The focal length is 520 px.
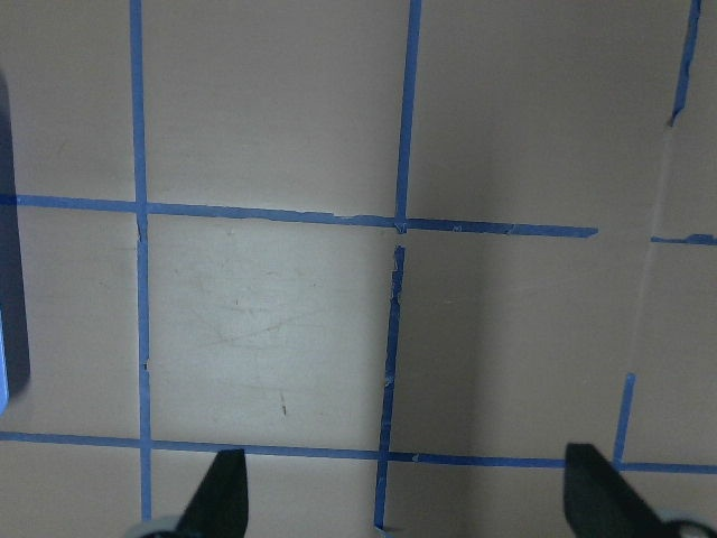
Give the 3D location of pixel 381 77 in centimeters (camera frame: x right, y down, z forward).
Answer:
(1.8, -17.0, 45.8)

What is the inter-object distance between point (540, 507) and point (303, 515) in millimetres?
249

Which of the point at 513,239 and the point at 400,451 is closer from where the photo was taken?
the point at 513,239

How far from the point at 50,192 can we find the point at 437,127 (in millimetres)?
357

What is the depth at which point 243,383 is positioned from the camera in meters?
0.514

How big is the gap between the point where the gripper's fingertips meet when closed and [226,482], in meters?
0.057

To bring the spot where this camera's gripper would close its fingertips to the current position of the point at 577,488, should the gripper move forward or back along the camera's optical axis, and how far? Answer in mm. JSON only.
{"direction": "back", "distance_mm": 24}

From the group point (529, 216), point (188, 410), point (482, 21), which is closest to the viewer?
point (482, 21)

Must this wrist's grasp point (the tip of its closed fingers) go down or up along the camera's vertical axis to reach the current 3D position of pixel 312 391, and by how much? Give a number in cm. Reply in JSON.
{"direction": "down", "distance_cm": 6.2}

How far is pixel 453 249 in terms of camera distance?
490 mm

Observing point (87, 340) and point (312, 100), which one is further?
point (87, 340)

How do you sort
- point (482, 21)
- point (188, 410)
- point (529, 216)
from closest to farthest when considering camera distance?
point (482, 21)
point (529, 216)
point (188, 410)

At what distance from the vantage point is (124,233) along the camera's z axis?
0.483m

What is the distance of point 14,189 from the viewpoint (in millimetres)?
474

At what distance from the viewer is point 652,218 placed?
1.594 ft

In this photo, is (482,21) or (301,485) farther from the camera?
(301,485)

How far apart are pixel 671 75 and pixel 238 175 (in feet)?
1.307

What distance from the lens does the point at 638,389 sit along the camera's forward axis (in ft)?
1.706

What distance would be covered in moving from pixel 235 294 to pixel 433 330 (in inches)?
7.59

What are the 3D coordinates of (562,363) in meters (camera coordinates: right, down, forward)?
(0.199, 0.091, 0.514)

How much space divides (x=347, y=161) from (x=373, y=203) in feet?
0.145

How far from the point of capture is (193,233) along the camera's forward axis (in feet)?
1.588

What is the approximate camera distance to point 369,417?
20.58 inches

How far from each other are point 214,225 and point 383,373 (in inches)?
8.50

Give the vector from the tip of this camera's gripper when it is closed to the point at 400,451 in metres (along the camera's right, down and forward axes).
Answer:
(0.027, 0.126, 0.370)

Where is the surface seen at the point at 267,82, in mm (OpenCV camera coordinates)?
(-83, -166, 458)

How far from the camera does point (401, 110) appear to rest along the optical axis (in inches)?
18.27
